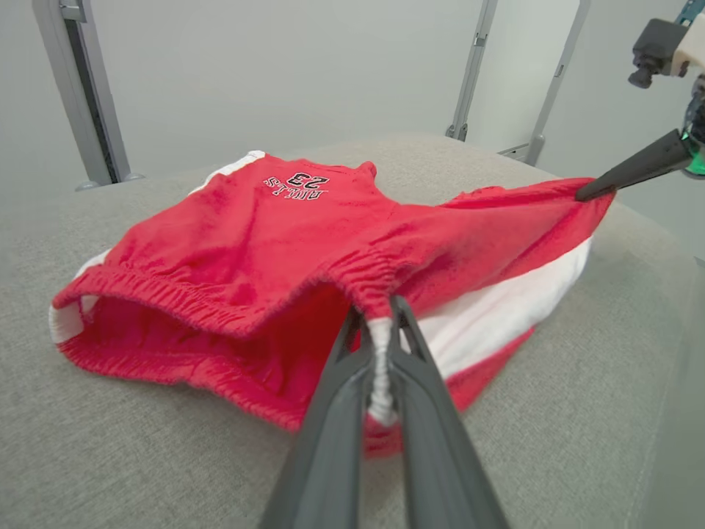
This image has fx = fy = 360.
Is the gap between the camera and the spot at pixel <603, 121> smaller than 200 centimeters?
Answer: Yes.
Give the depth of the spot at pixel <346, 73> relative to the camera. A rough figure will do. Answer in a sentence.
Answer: From the lens, the spot at pixel <346, 73> is about 82 centimeters away.
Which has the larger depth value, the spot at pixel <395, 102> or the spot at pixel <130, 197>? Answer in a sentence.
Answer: Of the spot at pixel <395, 102> and the spot at pixel <130, 197>, the one sitting further away is the spot at pixel <395, 102>.
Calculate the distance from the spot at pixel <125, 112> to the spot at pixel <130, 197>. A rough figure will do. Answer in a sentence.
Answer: The distance separating the spot at pixel <125, 112> and the spot at pixel <130, 197> is roughly 37 centimeters.
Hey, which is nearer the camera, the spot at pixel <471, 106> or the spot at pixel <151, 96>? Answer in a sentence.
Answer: The spot at pixel <471, 106> and the spot at pixel <151, 96> differ in depth, and the closer of them is the spot at pixel <151, 96>.
